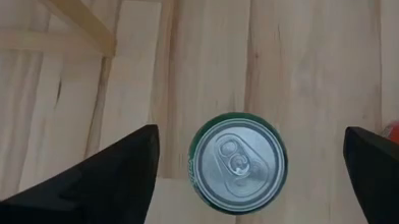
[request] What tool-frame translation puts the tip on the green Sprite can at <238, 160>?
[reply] Left: 0.5 centimeters, down: 5.2 centimeters, forward: 7.3 centimeters
